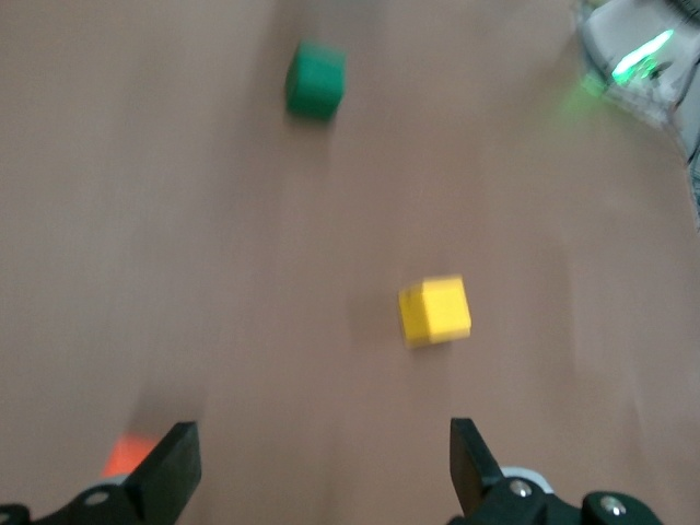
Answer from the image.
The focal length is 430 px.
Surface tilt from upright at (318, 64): 89°
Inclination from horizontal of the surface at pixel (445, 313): 2°
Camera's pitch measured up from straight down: 28°
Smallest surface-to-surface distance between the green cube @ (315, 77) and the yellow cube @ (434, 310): 20 centimetres
